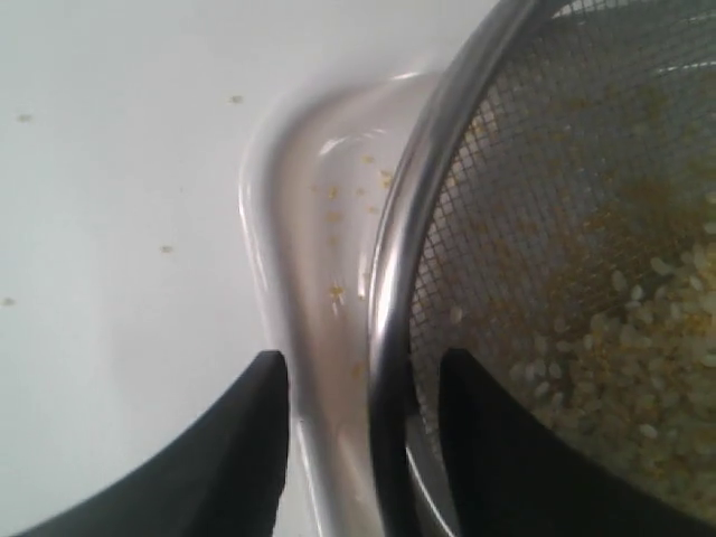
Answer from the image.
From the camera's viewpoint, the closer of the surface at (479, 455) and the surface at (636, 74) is the surface at (479, 455).
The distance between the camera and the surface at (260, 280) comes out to 14.4 cm.
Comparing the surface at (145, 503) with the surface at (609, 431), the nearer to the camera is the surface at (145, 503).
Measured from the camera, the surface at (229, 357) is 14.5 cm away.
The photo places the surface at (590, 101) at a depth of 13.4 cm.
